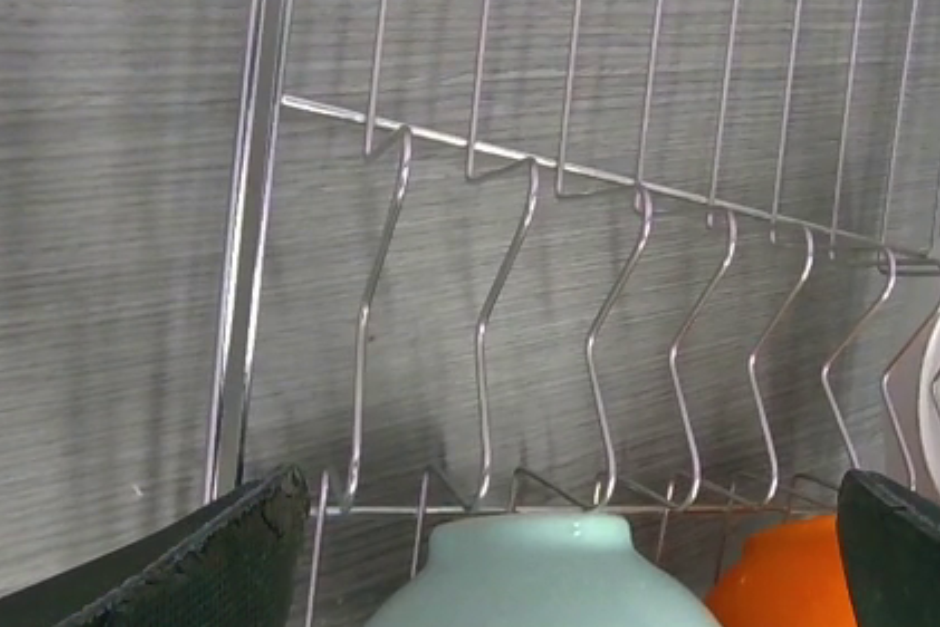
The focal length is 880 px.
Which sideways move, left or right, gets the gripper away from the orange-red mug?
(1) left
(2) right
(1) left

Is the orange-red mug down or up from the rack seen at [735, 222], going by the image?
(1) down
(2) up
(1) down

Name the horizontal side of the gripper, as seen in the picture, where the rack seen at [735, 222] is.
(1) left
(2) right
(2) right

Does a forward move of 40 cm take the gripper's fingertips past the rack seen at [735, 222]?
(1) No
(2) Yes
(2) Yes

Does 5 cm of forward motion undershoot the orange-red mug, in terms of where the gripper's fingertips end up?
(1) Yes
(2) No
(2) No

